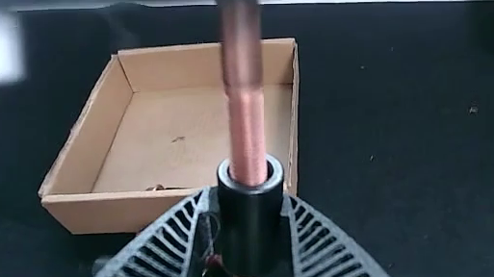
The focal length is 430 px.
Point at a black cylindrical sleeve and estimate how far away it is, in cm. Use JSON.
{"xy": [247, 233], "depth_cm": 12.5}
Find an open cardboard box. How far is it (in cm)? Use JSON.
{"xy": [197, 58], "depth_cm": 39.8}
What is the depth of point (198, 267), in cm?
10.8
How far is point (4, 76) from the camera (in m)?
0.497
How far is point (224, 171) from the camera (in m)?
0.126
